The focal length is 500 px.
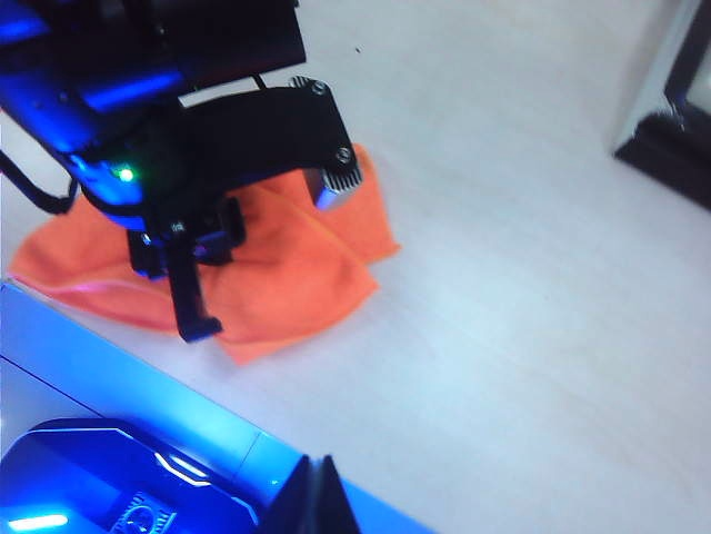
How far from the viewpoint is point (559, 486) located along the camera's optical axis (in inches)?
13.30

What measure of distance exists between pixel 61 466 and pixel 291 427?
0.134m

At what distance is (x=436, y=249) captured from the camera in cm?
37.6

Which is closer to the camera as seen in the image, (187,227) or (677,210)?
(187,227)

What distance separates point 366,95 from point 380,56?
0.133 feet

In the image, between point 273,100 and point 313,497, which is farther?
point 273,100

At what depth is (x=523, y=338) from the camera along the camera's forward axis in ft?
1.196

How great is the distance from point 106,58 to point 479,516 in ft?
1.053

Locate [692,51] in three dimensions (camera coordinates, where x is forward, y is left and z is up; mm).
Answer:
(396, -260, 167)

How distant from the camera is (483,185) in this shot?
0.397 meters

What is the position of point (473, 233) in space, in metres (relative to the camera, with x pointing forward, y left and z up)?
(0.384, -0.085, 0.025)

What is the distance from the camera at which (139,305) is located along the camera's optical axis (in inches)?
13.00

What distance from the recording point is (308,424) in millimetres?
328

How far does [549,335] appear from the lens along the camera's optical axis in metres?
0.368

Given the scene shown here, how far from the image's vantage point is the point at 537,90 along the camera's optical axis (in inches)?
16.96

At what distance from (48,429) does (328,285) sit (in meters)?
0.188

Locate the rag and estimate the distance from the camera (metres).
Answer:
(289, 277), 0.335 metres

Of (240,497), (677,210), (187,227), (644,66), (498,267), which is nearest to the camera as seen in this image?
(187,227)
